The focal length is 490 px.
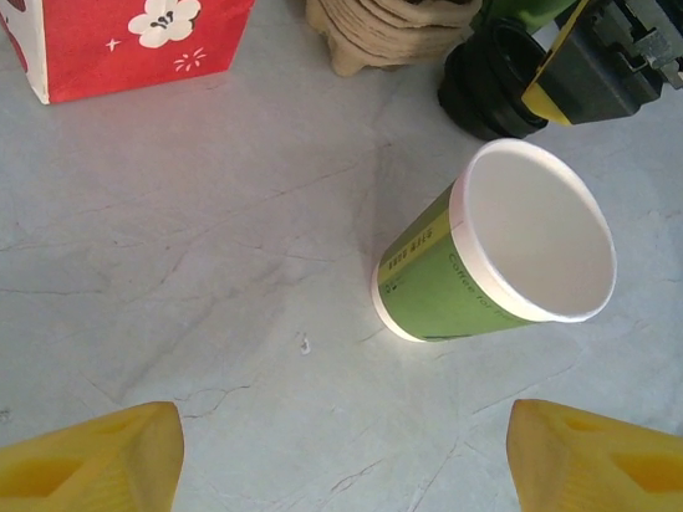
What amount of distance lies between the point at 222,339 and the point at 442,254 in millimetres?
117

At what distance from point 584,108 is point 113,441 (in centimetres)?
29.4

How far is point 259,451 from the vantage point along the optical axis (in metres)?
0.236

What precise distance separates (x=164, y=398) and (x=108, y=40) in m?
0.172

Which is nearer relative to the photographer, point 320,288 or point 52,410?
point 52,410

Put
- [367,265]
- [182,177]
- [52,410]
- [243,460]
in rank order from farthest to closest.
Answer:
[367,265], [182,177], [243,460], [52,410]

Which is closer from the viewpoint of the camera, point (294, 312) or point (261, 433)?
point (261, 433)

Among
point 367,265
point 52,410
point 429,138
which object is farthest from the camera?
point 429,138

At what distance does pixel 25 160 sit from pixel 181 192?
75 mm

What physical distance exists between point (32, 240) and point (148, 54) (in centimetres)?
11.1

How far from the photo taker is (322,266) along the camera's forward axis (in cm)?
28.8

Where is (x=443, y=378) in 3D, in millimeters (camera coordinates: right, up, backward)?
(61, -73, -295)

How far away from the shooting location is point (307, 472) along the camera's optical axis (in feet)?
0.795

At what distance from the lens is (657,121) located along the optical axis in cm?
53.8

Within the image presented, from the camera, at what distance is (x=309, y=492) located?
0.239 meters

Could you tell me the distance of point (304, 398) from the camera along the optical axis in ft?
0.837

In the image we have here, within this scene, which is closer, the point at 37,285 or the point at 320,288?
the point at 37,285

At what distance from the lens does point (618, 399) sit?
13.89 inches

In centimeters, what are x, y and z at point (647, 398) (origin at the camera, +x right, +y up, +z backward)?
(22.9, -10.7, -36.6)

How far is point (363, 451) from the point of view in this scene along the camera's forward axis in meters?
0.258

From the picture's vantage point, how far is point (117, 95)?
0.270 metres

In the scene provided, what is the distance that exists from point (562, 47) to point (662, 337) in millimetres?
269

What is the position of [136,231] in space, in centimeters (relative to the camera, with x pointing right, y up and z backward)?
(-10.5, 1.2, -24.8)
